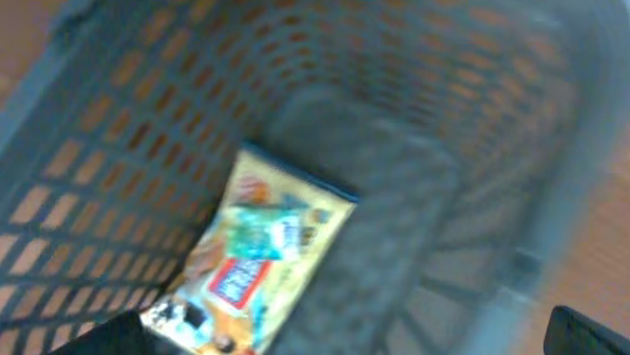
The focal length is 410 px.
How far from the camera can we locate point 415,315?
31.2cm

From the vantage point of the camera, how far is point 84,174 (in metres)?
0.303

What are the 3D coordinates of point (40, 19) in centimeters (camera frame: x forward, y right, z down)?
(61.8, -39.0, -22.5)

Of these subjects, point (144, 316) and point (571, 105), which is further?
point (144, 316)

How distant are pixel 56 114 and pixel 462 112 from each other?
0.304m

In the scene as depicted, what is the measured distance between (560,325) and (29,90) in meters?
0.289

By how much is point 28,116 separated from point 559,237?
0.291 metres

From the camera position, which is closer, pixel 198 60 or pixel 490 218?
pixel 490 218

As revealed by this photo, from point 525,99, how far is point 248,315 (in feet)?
1.025

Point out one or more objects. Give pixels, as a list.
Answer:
- basket [536, 149]

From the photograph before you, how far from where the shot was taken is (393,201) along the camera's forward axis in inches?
17.11

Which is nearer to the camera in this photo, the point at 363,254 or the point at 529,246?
the point at 529,246

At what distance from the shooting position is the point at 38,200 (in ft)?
0.920

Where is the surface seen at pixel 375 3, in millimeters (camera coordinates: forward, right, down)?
(295, 44, -126)

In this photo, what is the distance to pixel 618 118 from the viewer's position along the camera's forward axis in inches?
6.85

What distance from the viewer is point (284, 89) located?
463 millimetres

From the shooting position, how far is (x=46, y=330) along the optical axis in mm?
336

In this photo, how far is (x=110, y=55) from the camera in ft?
0.901
